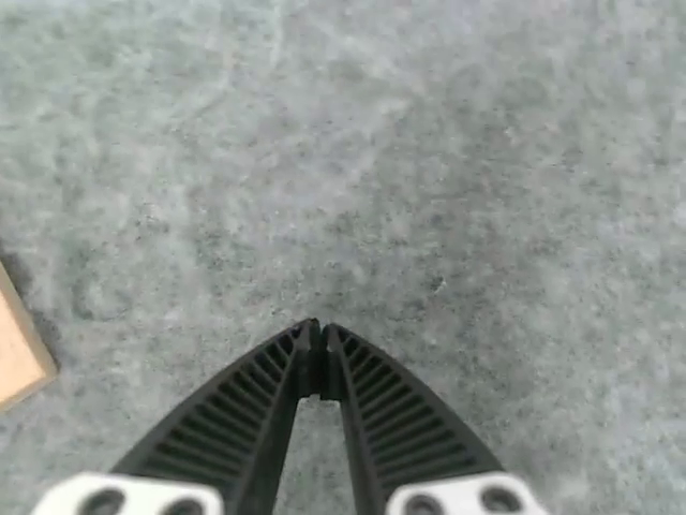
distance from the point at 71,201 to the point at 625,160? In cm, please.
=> I'd say 19.1 cm.
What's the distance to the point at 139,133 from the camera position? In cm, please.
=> Close to 16.8 cm.
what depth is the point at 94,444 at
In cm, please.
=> It's 14.5 cm away.
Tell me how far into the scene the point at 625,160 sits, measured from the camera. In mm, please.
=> I'd estimate 172 mm.
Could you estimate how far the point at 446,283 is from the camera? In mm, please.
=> That's 157 mm.
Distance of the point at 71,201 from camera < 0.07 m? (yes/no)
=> no
